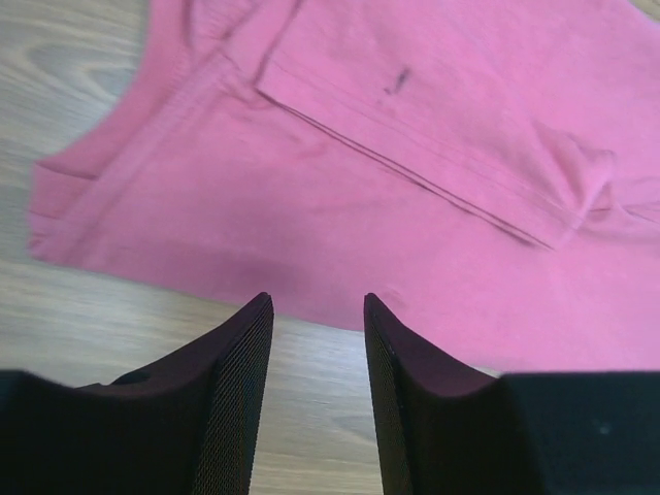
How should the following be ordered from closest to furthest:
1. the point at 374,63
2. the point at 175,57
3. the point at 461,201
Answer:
the point at 175,57 → the point at 374,63 → the point at 461,201

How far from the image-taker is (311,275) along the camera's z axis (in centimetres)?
21.6

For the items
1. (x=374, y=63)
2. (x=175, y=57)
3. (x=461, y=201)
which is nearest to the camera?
(x=175, y=57)

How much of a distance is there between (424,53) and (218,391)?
0.20 meters

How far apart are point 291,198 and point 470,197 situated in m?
0.10

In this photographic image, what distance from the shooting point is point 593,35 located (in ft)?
0.78

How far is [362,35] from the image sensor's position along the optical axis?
20.2 centimetres

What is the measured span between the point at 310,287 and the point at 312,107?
92mm

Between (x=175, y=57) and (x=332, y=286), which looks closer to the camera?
(x=175, y=57)

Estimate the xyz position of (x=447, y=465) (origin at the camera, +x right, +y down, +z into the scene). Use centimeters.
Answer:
(1.5, 2.7, 5.2)

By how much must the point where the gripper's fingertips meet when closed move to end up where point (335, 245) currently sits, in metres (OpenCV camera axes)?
(0.007, -0.020, 0.067)

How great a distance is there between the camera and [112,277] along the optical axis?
0.19 metres

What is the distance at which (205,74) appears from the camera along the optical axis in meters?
0.19

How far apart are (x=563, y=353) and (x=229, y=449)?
0.805ft

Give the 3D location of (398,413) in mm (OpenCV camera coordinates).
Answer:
(11, 28, 69)

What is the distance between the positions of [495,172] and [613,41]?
113 millimetres

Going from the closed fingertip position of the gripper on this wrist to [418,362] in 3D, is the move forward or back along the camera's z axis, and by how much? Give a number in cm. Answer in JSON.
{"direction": "back", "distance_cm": 6.6}

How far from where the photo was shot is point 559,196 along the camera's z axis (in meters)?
0.24

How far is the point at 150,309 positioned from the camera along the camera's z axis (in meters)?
0.20

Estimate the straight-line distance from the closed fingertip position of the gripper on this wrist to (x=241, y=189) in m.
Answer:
0.08

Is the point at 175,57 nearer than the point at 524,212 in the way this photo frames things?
Yes

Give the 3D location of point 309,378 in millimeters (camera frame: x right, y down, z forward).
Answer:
(-13, 70, 226)

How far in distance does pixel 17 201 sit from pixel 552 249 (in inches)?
11.14

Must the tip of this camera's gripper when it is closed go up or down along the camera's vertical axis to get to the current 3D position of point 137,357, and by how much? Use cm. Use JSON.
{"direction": "down", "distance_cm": 3.6}

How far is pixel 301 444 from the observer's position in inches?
9.09

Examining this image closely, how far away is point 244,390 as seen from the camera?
101mm

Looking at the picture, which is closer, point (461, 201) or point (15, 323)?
point (15, 323)
